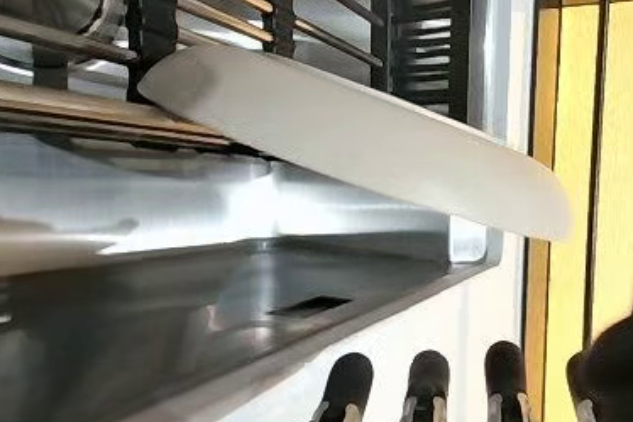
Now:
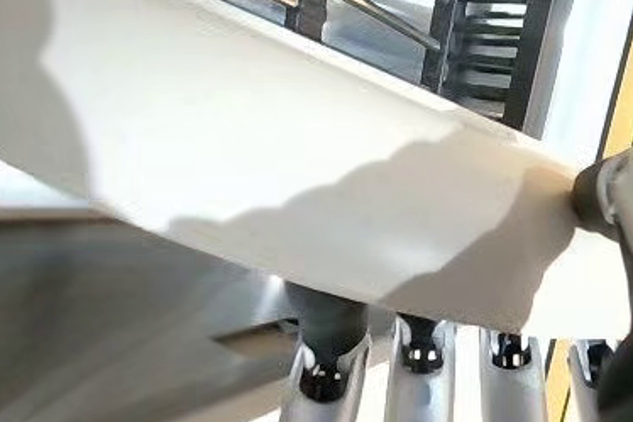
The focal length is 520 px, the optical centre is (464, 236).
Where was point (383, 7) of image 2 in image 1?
[333, 34]
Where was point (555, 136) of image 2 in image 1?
[493, 124]
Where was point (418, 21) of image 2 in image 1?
[361, 43]
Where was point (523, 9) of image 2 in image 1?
[446, 23]
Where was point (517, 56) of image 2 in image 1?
[449, 63]
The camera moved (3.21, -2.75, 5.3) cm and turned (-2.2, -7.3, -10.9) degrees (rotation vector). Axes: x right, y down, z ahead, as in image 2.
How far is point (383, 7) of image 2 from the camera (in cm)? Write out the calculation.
Same point in image 1: (333, 34)
Lens distortion: small
Without the rotation = (333, 34) rotated by (2.2, 7.3, 10.9) degrees = (442, 0)
Disparity in x = 442 - 383 = 59 px
Pixels from centre = 442 - 464 = -22 px
Depth = (focal length * move right - pixels from centre * move ahead) / disparity = (520 * 3.21 - (-22) * 5.3) / 59 = (1669.2 - (-116.6)) / 59 = 1785.8 / 59 = 30.3 cm
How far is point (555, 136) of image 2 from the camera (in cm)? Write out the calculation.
Same point in image 1: (493, 124)
Lens distortion: small
Without the rotation = (493, 124) rotated by (2.2, 7.3, 10.9) degrees = (584, 115)
Disparity in x = 584 - 555 = 29 px
Pixels from centre = 584 - 464 = 120 px
Depth = (focal length * move right - pixels from centre * move ahead) / disparity = (520 * 3.21 - 120 * 5.3) / 29 = (1669.2 - 636) / 29 = 1033.2 / 29 = 35.6 cm
